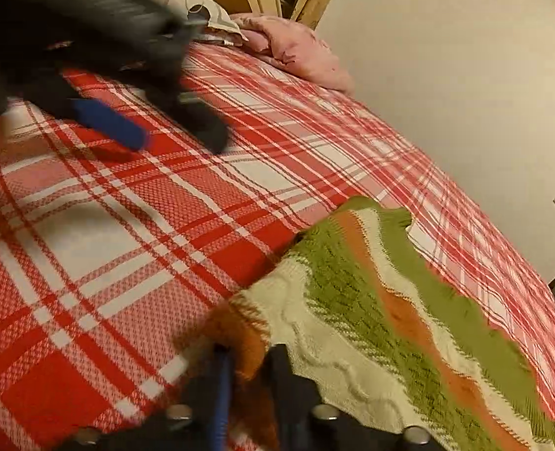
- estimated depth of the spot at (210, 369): 3.6 inches
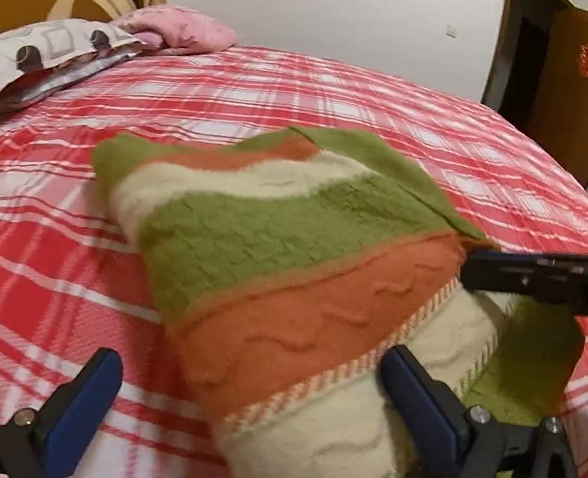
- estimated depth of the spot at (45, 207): 6.7 inches
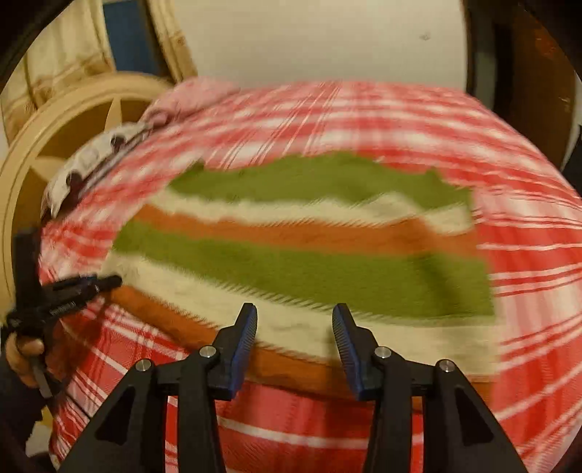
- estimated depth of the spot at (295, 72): 54.7 inches
